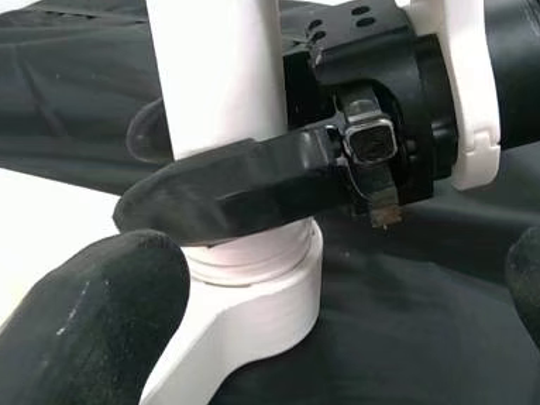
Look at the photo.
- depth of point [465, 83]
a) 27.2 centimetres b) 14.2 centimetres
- b
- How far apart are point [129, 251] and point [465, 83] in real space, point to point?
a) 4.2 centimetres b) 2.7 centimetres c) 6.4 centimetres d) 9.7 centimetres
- d
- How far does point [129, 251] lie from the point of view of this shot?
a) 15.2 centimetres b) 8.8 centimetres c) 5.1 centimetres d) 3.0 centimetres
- b
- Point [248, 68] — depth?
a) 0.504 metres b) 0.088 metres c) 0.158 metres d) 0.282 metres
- c
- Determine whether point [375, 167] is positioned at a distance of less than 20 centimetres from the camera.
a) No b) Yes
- b
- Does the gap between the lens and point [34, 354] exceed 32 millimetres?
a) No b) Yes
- b
